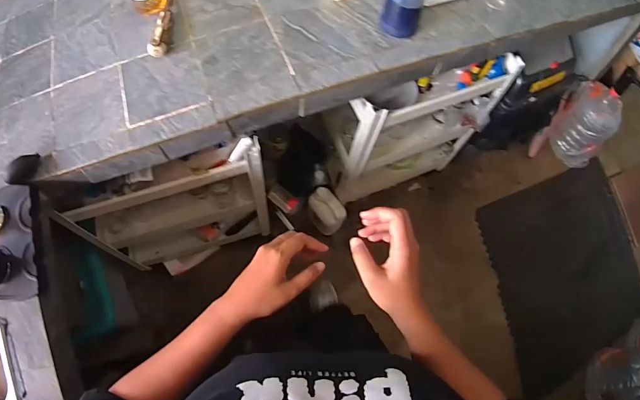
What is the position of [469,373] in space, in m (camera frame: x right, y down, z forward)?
(0.171, 0.196, 0.381)

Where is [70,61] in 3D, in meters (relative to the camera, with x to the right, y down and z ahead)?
(-0.490, -0.264, 0.616)

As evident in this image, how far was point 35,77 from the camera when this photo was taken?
59.3 cm

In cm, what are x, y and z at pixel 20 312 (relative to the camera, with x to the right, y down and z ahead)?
(-45.3, 20.3, 46.2)

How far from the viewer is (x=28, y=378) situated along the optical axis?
0.431 metres

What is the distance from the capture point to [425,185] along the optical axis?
1.616m

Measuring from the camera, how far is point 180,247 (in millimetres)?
1312

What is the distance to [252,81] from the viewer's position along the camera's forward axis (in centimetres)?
63.0

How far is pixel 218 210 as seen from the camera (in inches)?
45.01

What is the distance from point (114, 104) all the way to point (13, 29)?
1.388 feet

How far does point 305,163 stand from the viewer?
1.375 m

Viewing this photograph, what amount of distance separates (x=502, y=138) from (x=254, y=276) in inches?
49.91

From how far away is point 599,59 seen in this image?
129.8cm

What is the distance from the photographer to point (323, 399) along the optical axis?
0.896 ft

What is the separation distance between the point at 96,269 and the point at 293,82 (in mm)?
829
